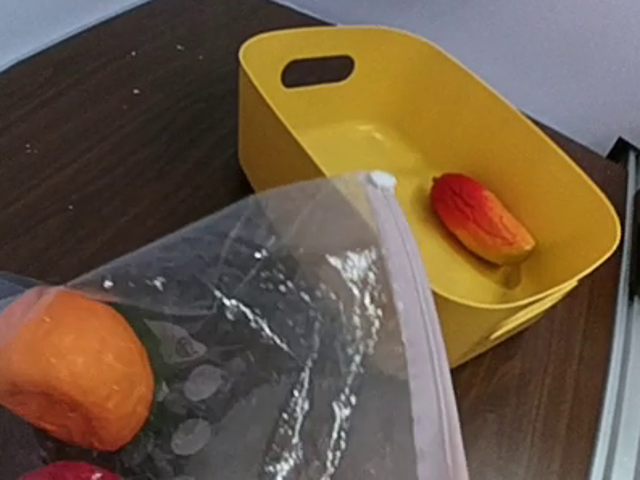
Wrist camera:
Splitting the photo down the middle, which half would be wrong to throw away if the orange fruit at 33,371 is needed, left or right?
left
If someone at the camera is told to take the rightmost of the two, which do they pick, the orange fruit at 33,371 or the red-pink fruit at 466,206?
the red-pink fruit
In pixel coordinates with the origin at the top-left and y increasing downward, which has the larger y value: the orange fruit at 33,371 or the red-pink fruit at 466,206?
the orange fruit
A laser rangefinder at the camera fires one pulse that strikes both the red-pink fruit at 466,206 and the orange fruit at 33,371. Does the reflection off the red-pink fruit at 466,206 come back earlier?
no
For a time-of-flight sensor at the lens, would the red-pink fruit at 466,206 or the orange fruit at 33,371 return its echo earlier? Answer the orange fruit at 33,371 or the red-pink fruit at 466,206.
the orange fruit
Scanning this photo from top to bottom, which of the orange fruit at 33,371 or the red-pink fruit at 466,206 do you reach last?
the orange fruit
